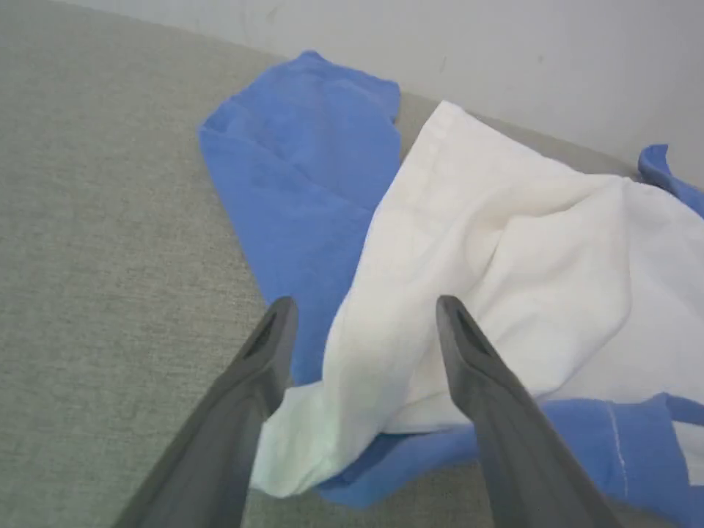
Q1. Checking: how far is the garment @ (537,256) from my camera right now?
A1. About 18.5 centimetres.

Q2. Give the depth of point (84,398) relative to the camera.
A2. About 14.0 centimetres.

Q3. how far away is point (495,286) from the camera in this shot
A3. About 17.5 centimetres.

